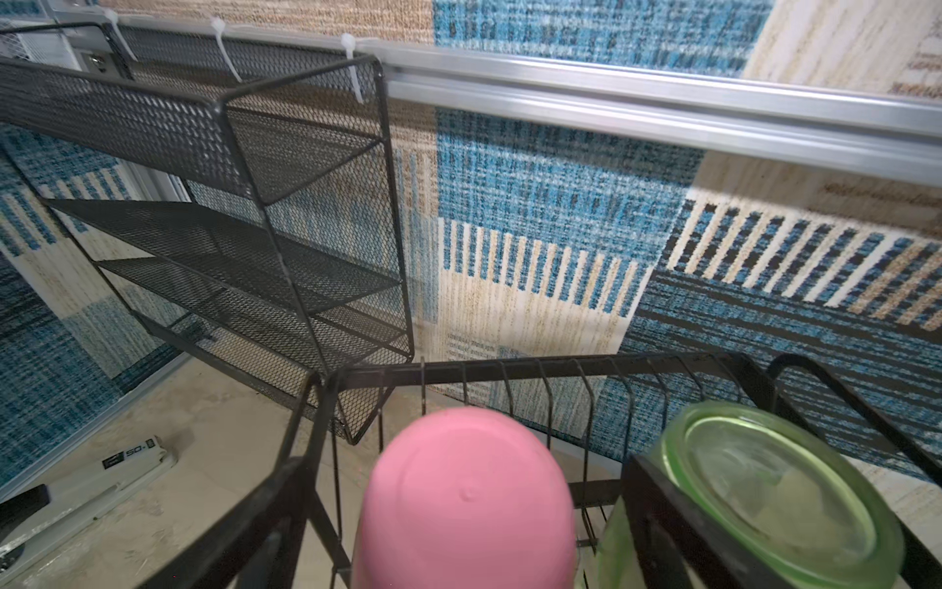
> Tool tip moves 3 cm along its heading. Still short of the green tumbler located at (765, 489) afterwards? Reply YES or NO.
NO
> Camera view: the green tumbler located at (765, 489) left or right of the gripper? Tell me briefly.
Measured against the claw, the green tumbler located at (765, 489) lies right.
